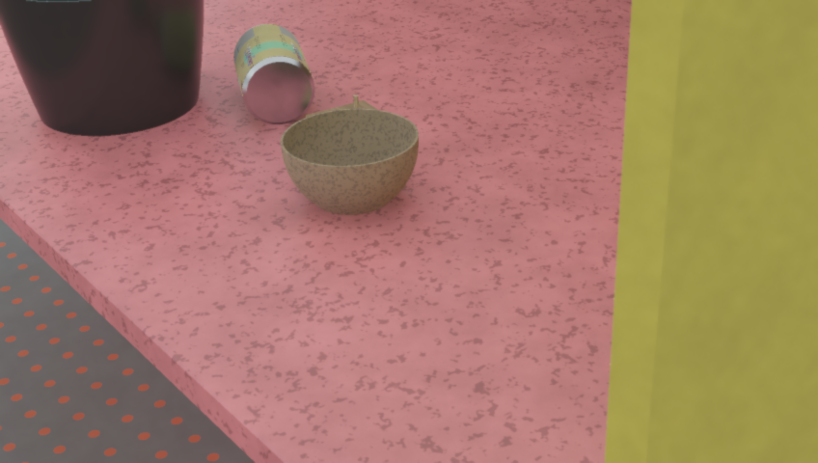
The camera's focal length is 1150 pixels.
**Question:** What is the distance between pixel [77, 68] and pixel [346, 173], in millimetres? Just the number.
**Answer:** 336

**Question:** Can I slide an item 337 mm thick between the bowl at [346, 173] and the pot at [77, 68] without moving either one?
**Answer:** Nope

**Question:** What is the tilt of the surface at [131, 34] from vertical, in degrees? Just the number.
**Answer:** 7

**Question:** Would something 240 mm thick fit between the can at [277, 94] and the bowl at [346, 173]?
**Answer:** Nope

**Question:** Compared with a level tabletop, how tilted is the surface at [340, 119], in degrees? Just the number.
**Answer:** 87

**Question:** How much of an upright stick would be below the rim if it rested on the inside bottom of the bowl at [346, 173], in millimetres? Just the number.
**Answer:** 57

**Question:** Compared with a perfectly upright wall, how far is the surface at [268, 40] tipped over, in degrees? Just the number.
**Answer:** 88

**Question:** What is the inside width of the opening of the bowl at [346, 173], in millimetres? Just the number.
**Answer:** 117

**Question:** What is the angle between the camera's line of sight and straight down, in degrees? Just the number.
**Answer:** 61

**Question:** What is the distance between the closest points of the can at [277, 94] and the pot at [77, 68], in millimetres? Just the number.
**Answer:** 34

